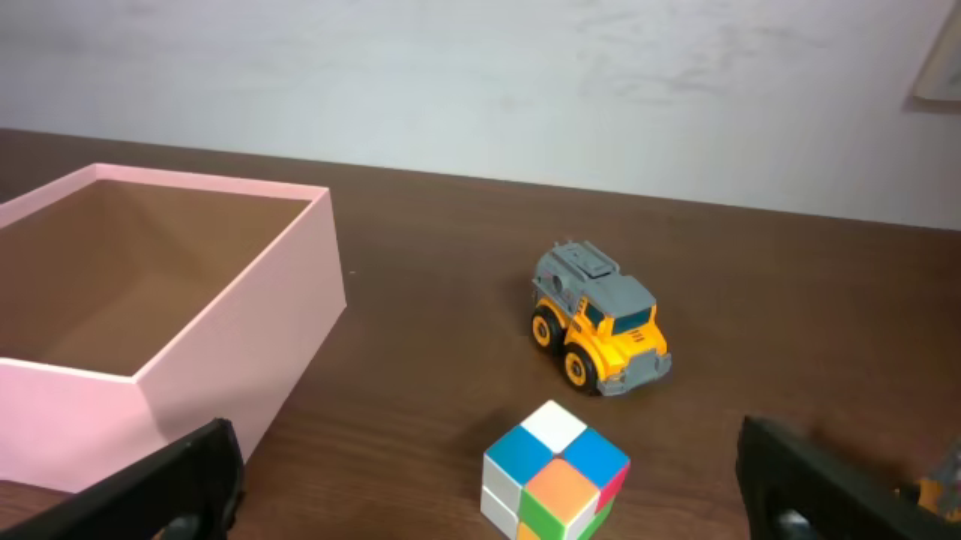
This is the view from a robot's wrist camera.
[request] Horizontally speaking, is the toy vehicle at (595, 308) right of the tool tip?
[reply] Yes.
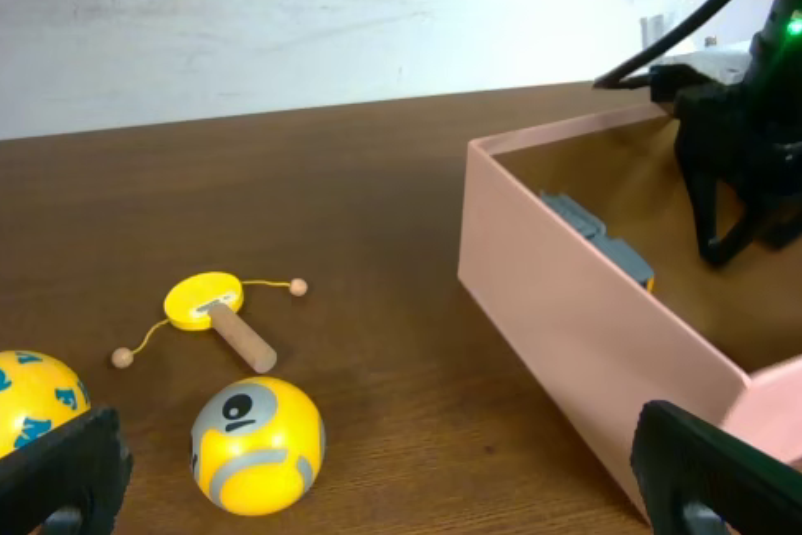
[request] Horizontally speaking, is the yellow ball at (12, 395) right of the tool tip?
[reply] No.
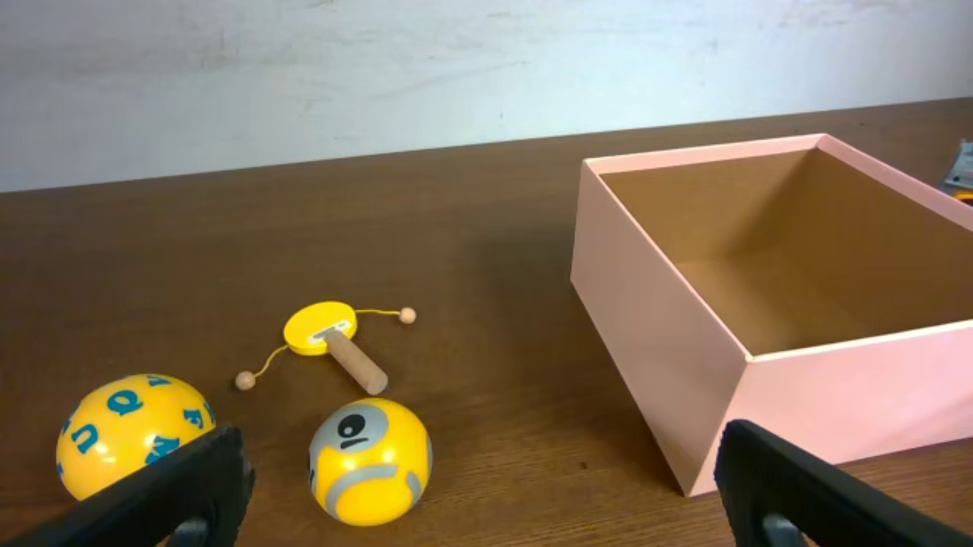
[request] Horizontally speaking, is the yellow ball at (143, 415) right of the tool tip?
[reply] No.
